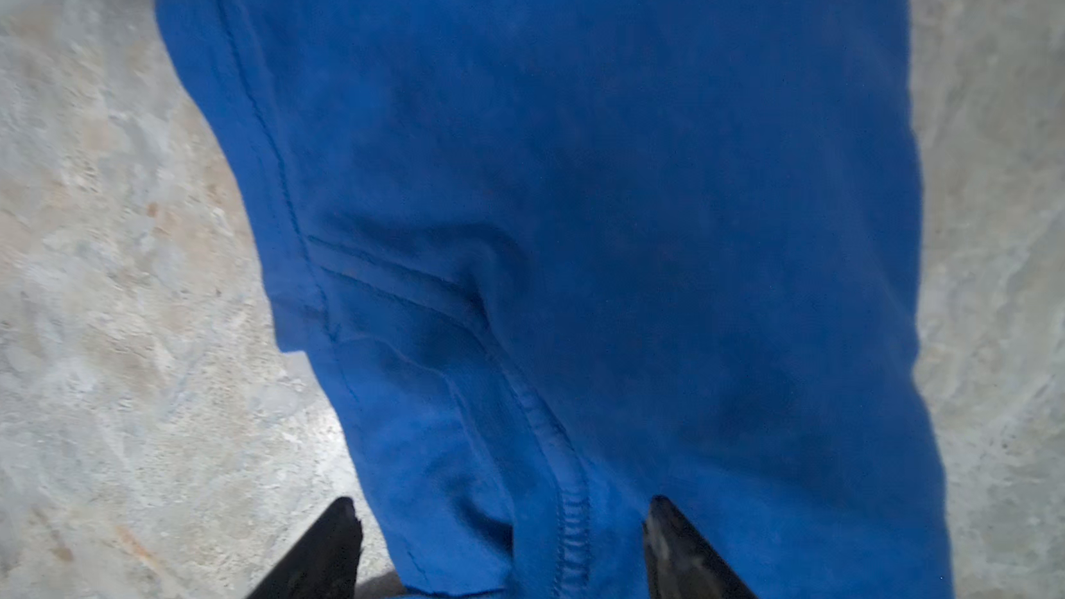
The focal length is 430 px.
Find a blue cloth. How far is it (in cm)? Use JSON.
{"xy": [549, 86], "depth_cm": 11.2}
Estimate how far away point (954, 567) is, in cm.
14.0
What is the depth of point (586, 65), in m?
0.110
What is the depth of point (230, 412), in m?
0.172
